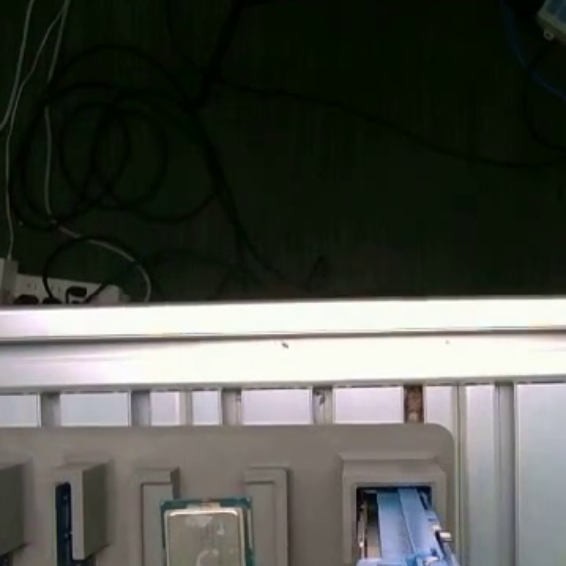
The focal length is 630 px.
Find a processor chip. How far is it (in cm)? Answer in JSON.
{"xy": [207, 552], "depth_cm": 25.4}
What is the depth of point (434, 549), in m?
0.163
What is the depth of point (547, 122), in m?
1.101
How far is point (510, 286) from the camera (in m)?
1.107
